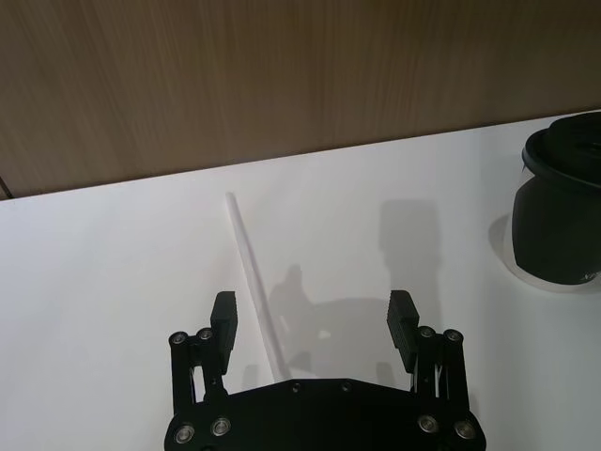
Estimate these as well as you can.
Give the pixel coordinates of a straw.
(245, 248)
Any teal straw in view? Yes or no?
No.
